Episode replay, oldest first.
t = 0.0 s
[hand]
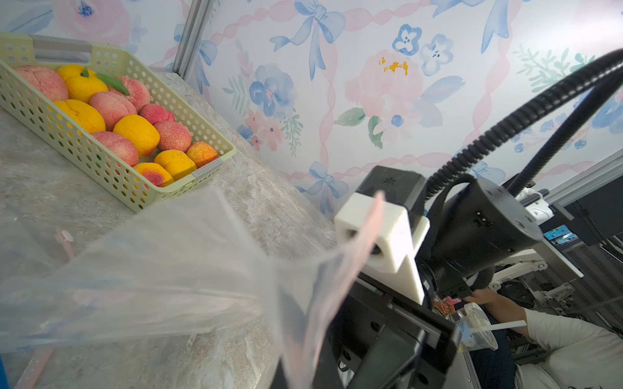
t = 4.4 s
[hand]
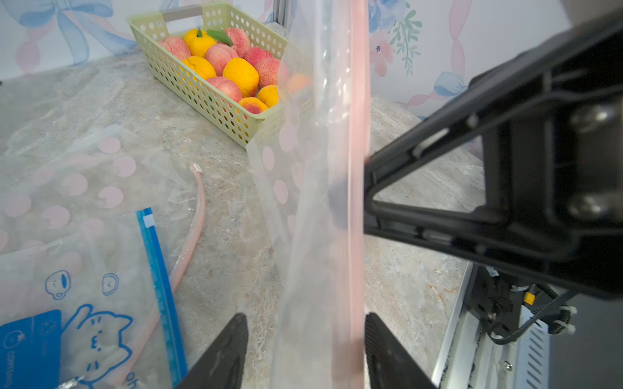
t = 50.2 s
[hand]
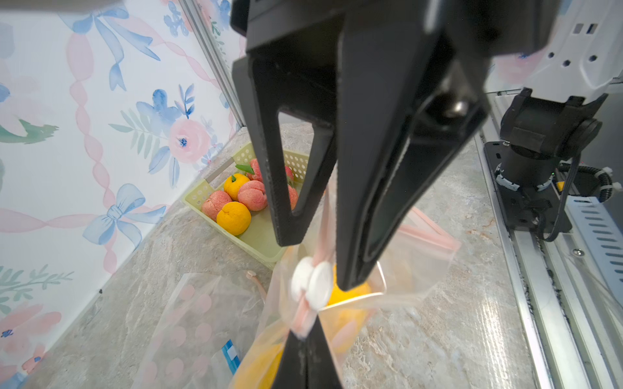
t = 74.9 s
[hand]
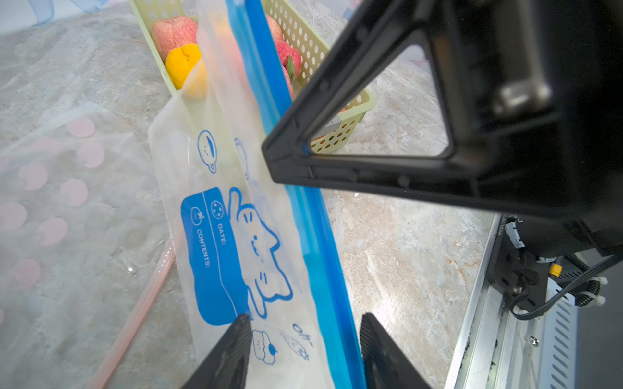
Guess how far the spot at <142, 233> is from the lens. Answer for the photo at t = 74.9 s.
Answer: About 9.0 inches
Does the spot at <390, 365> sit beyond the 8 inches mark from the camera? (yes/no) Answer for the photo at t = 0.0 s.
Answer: No
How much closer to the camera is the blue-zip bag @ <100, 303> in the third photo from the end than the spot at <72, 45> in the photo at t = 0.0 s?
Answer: 5.6 inches
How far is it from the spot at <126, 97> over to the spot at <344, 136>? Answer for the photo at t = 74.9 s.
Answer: About 12.1 inches
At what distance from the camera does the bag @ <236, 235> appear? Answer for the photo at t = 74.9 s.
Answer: About 5.6 inches
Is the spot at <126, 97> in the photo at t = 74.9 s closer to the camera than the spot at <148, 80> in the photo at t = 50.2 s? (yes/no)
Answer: Yes
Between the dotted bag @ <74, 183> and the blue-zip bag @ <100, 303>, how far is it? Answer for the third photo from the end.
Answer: About 6.2 inches
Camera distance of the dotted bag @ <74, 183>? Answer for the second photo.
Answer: About 10.9 inches
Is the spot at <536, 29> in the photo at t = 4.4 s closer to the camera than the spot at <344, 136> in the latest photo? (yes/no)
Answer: No
